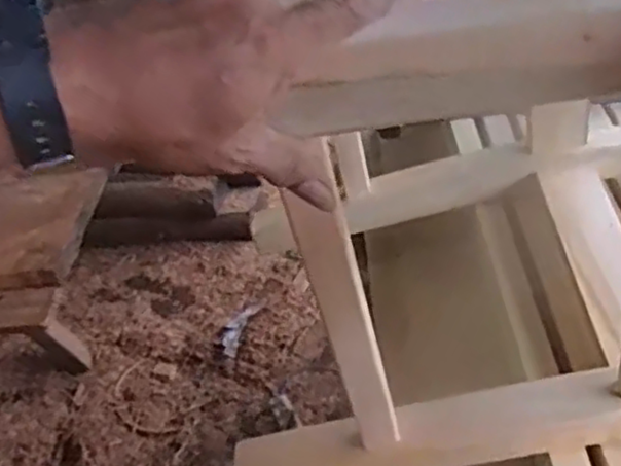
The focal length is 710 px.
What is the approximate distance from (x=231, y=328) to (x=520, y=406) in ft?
4.344

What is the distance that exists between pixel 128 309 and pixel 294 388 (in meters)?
0.590

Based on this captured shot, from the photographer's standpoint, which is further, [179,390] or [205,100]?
[179,390]

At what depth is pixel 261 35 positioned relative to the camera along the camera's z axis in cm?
30.1

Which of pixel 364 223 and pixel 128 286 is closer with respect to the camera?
pixel 364 223

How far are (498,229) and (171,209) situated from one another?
1.457 m

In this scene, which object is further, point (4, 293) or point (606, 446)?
point (4, 293)

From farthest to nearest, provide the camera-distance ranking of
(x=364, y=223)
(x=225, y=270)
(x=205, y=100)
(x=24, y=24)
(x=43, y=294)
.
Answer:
1. (x=225, y=270)
2. (x=43, y=294)
3. (x=364, y=223)
4. (x=205, y=100)
5. (x=24, y=24)

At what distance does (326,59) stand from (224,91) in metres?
0.054

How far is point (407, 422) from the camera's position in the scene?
65.9 cm

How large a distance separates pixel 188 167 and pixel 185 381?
1.619 metres

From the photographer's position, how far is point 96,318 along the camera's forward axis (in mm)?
2058

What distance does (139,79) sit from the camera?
0.282 metres

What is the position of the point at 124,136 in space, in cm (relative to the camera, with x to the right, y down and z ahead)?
(-7.4, -3.9, 29.0)

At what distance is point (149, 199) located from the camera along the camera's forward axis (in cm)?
214.6

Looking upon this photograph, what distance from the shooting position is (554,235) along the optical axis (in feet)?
2.562

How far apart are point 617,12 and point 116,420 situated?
1.669 m

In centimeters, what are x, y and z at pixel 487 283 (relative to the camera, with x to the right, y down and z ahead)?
(22.2, 6.3, 87.6)

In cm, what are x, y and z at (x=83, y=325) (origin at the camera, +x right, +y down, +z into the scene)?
(-62.6, 25.5, 202.5)

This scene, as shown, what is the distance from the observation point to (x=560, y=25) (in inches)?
12.70

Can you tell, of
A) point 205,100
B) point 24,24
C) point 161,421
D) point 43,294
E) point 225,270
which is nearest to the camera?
point 24,24

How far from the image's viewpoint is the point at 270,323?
189.4 cm

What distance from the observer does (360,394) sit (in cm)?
57.5
